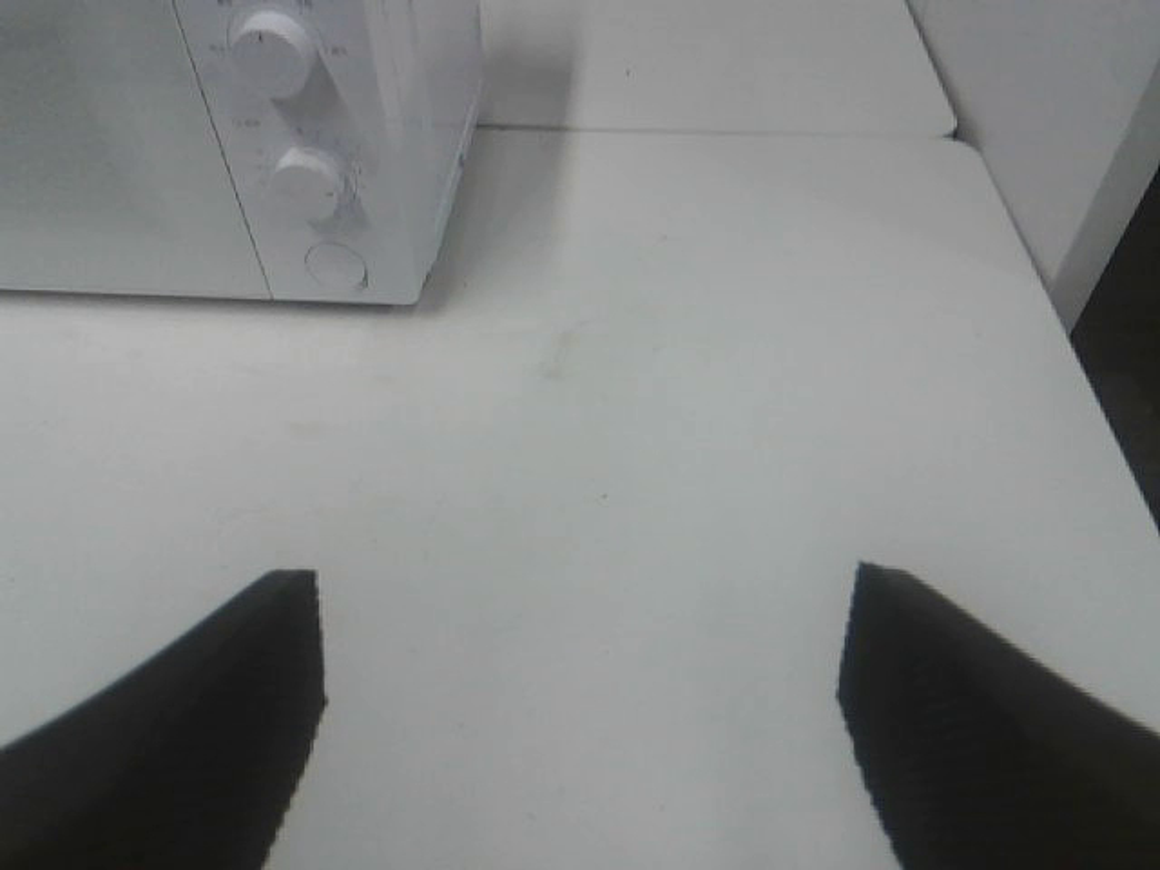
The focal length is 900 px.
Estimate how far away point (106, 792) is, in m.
0.069
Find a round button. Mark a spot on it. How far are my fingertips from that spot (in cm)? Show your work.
Where the fingertips would meet: pixel (581, 635), depth ≈ 12.0 cm
Round button: pixel (336, 267), depth ≈ 54.0 cm
Forward = object depth − fingertip depth = 54.0 − 12.0 = 42.0 cm
Right of the fingertips ≈ -14.6 cm
Down from the fingertips ≈ -11.1 cm
Straight-line distance = √(forward² + right² + down²) = √(42.0² + (-14.6)² + (-11.1)²) = 45.8 cm
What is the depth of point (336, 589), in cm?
44.4
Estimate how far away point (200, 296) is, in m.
0.569
